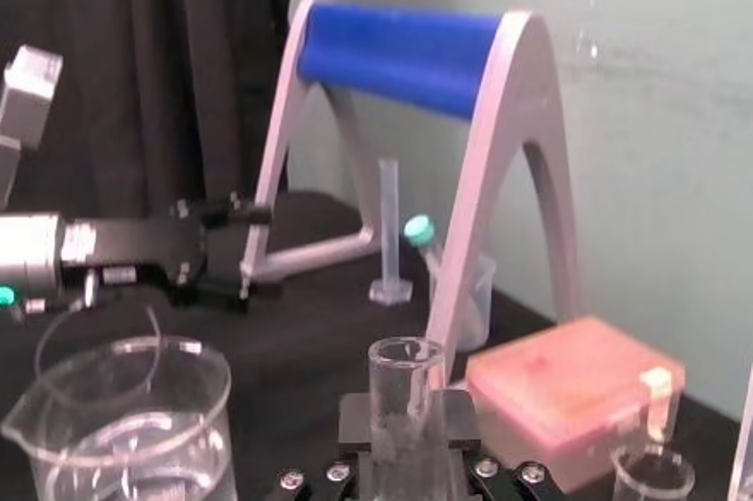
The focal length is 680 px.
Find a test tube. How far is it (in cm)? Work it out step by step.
Position in the image: (411, 448)
Endpoints: (373, 444), (448, 442)
Apparent size = √((448 − 373)² + (444 − 442)²) = 75 px
Real size ≈ 1.7 cm
Distance from the camera = focal length × real size ÷ apparent size = 680 × 1.7 ÷ 75 = 15.4 cm
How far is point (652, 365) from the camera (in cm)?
43.0
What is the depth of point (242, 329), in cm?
59.5
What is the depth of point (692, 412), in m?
0.467
